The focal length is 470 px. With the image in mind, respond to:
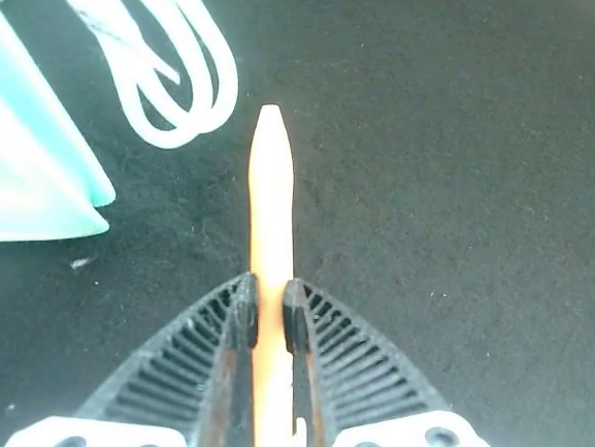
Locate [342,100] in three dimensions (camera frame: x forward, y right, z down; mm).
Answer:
(275, 27, -72)

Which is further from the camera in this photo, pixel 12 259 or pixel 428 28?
pixel 428 28

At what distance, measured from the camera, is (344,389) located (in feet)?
0.309

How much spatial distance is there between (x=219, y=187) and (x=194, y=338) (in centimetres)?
14.3

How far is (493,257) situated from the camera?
10.18 inches

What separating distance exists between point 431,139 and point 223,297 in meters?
0.191

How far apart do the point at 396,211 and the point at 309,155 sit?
57mm

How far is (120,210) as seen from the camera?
9.02 inches

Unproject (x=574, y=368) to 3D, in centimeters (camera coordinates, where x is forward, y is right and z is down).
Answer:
(24.7, 14.4, 7.5)

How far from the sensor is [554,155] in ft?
0.939

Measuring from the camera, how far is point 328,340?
111 millimetres

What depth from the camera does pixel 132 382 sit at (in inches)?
3.60

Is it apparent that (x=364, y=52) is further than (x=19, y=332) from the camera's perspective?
Yes

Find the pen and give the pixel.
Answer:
(270, 183)

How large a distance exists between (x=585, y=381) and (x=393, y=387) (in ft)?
0.674

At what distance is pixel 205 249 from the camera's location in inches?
9.12

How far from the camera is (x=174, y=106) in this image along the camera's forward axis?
25.0 cm

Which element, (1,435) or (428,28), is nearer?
(1,435)
